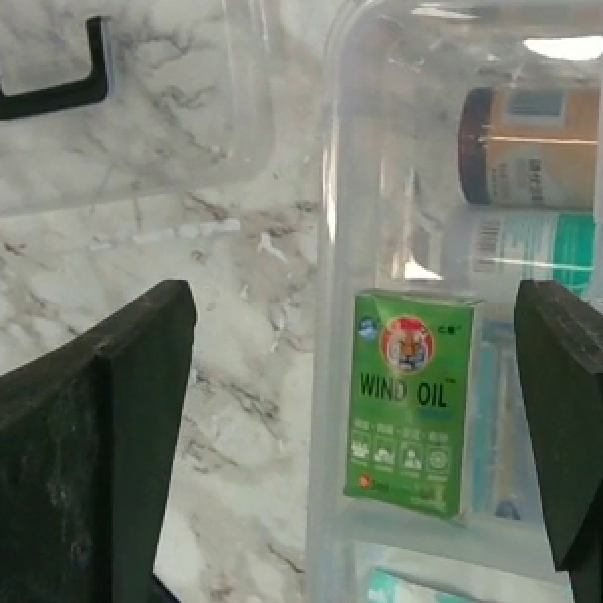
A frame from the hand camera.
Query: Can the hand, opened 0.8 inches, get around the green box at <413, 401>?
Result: Nope.
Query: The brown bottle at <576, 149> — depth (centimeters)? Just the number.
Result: 28
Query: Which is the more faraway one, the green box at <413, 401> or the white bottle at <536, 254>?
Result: white bottle
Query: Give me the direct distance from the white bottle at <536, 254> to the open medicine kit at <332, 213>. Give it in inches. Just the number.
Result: 4
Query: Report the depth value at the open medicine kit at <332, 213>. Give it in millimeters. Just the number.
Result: 210
